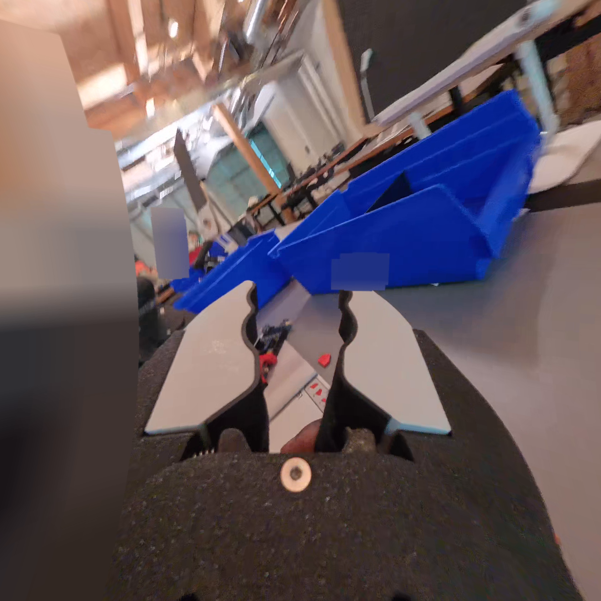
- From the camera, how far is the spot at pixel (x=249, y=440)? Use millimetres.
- approx. 202 millimetres
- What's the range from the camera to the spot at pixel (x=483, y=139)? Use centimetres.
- approx. 30.7 centimetres
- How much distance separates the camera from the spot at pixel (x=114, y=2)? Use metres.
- approx. 2.660 metres
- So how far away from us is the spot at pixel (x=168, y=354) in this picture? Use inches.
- approx. 3.2 inches
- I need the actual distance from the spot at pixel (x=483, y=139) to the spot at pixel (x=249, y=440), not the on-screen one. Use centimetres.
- approx. 41.9 centimetres
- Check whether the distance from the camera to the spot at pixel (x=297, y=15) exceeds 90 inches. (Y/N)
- Y
